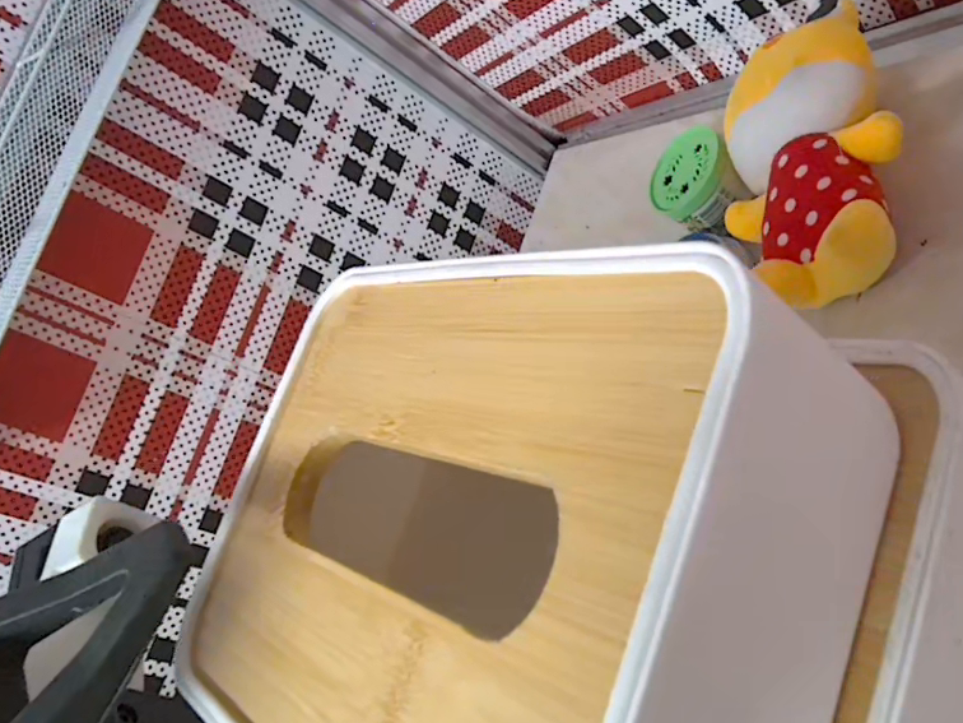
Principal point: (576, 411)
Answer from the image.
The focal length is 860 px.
What translation vector, in cm, points from the camera to the plush toy? Axes: x forward, y left, z up.
Answer:
(52.8, -13.3, 15.3)
